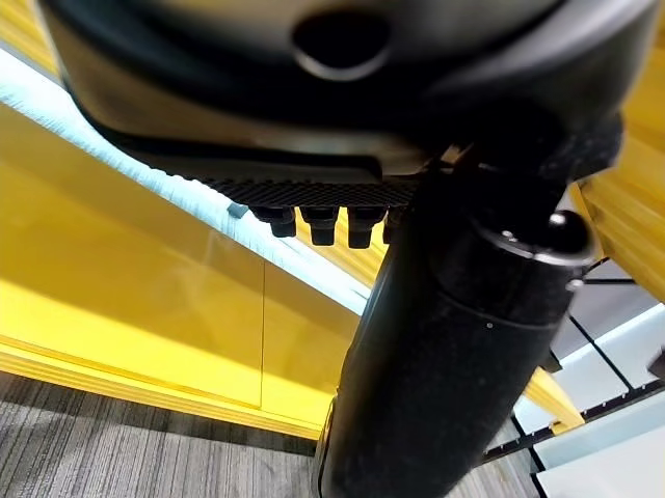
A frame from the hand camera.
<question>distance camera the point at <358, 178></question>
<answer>6.7 cm</answer>
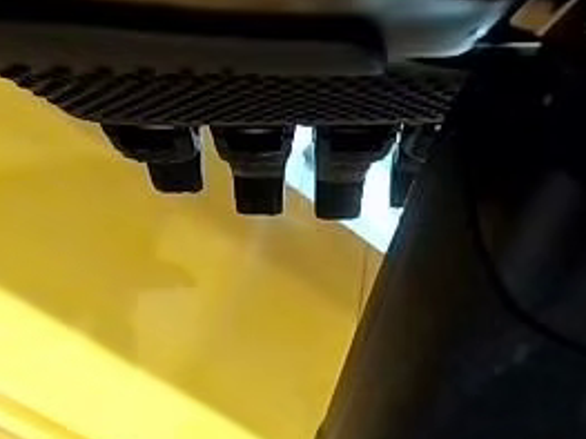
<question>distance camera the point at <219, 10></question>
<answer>6.2 cm</answer>
